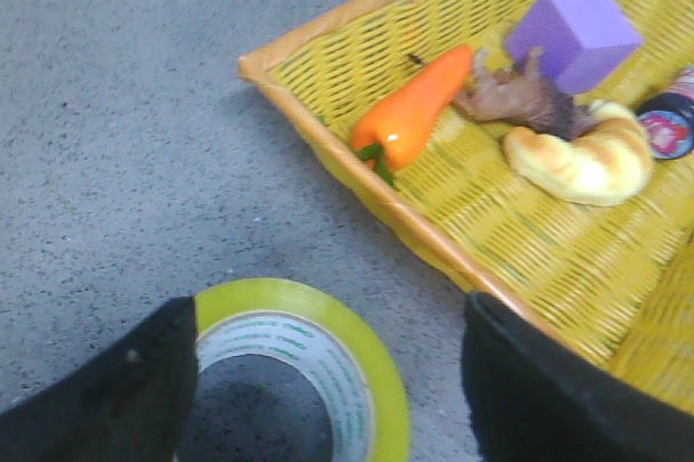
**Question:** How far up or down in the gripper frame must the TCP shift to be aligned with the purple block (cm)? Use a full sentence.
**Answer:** The TCP, moving up or down in the tool frame to center on the purple block, needs to go 4.8cm up.

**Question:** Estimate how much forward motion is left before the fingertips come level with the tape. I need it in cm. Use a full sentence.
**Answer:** Moving straight along its axis, the tool tip reaches the level of the tape after 11.5cm.

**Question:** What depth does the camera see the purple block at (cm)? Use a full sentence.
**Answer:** The camera's distance to the purple block comes out to 40.3cm.

